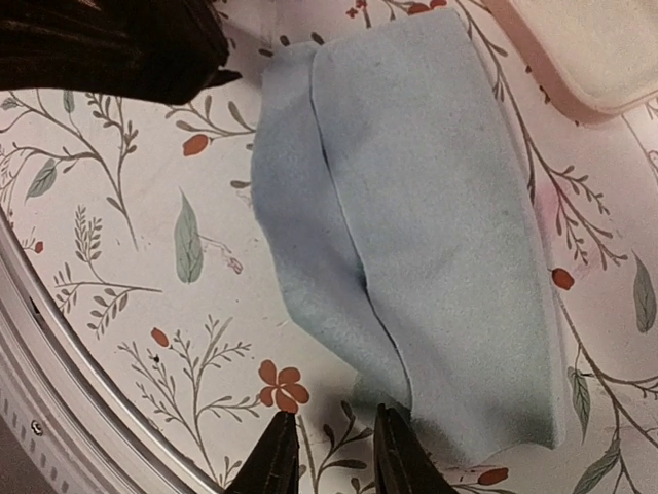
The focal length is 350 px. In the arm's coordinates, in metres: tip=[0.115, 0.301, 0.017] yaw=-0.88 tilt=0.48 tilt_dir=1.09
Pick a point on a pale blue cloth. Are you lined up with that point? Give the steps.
Pale blue cloth: at (392, 205)
Going straight down, the gripper lands at: (341, 410)
Offset right in the image ≈ 0.016 m
Offset up in the image ≈ 0.062 m
Image right, in the arm's axes = (cos(yaw), sin(yaw)) = (cos(-0.88), sin(-0.88)) = (0.637, -0.771)
Image up, in the arm's axes = (-sin(yaw), cos(yaw)) = (0.771, 0.637)
Move = offset right × image right + offset up × image up = 0.016 × (0.637, -0.771) + 0.062 × (0.771, 0.637) = (0.058, 0.027) m
New position = tip + move = (0.115, 0.301) + (0.058, 0.027) = (0.173, 0.328) m
Length of the move = √(0.058² + 0.027²) = 0.064 m
Lined up (within 0.02 m)? 0.064 ≥ 0.02, so no
